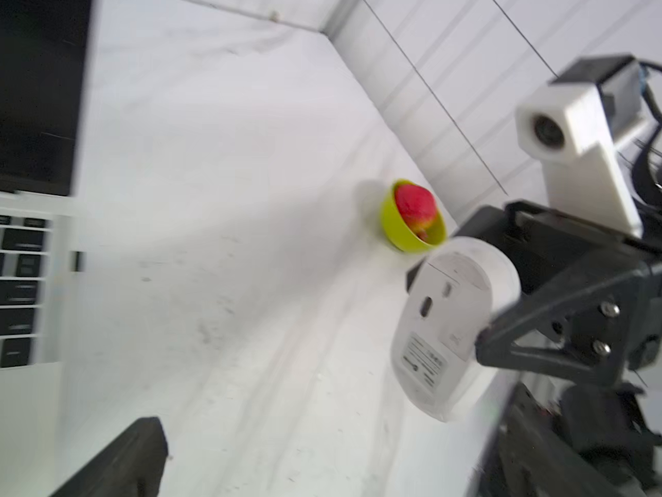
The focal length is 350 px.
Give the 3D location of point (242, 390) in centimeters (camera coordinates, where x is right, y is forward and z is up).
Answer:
(-7.5, 29.1, -11.0)

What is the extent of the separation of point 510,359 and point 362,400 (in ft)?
0.746

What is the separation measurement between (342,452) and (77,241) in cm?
28.0

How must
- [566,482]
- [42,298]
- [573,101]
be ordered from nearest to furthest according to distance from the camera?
1. [566,482]
2. [573,101]
3. [42,298]

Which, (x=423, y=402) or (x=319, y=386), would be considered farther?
(x=319, y=386)

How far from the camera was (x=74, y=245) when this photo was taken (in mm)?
254

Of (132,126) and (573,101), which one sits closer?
(573,101)

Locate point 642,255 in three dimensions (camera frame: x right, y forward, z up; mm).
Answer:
(135, 158, -3)

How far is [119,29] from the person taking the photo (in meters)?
0.380

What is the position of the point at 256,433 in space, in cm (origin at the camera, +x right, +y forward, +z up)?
(-6.0, 28.3, -13.9)

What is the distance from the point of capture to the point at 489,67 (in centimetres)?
64.6

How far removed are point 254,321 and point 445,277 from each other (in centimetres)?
20.2

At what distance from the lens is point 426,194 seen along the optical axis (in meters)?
0.508

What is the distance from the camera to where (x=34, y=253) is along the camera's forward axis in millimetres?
235

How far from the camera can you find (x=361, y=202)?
530mm

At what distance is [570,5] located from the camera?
0.558m

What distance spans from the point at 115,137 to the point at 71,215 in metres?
0.092

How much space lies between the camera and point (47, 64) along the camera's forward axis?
19.9 cm

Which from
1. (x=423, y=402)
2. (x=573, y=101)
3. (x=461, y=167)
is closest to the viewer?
(x=573, y=101)

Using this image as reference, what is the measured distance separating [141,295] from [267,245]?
0.459 feet

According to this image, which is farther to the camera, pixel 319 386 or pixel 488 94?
pixel 488 94

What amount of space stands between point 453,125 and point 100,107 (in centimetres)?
62.1

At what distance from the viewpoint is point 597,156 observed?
0.156 meters
